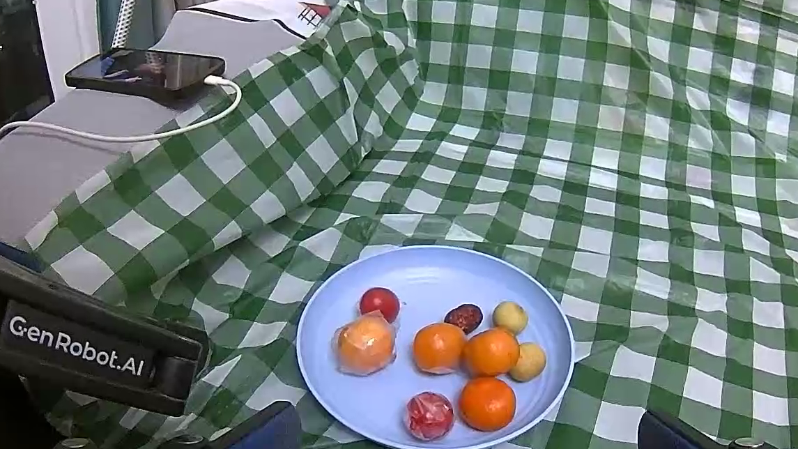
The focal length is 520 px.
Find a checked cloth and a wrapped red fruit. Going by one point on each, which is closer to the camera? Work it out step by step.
Checked cloth: at (719, 99), depth ≈ 61.2 cm
Wrapped red fruit: at (430, 416), depth ≈ 31.7 cm
Compare the depths: 31.7 < 61.2
Answer: wrapped red fruit
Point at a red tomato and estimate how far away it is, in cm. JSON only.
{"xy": [379, 302], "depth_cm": 38.8}
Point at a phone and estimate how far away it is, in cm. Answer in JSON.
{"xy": [148, 72], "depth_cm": 37.0}
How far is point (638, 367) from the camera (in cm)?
39.1
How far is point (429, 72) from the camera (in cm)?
68.2
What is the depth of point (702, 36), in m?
0.594
